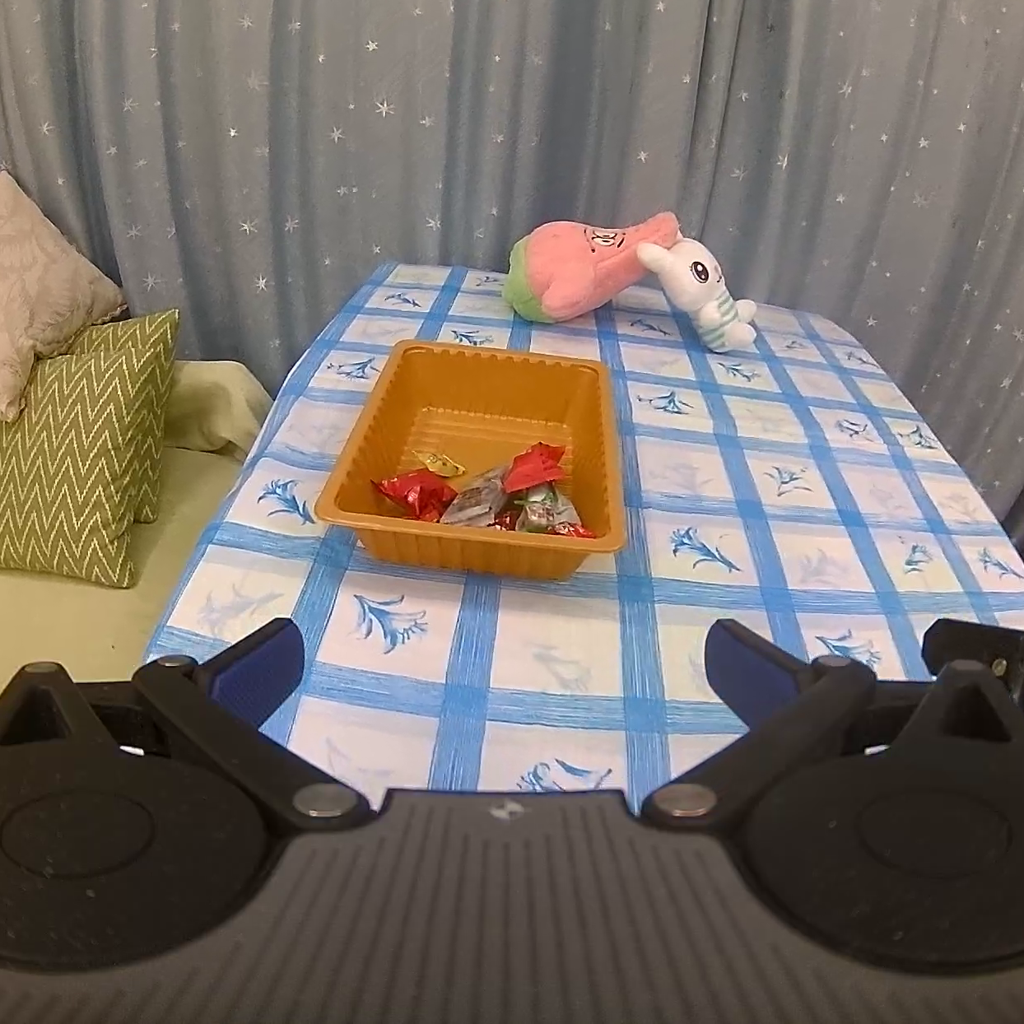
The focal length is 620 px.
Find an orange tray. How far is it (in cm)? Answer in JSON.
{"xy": [473, 405], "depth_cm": 61.8}
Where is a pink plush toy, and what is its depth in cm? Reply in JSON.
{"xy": [565, 267], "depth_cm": 73.7}
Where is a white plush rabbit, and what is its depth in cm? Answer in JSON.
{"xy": [688, 271], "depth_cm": 71.5}
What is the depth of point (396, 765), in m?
0.330
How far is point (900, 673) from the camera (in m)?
0.388
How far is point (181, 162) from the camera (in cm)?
92.1
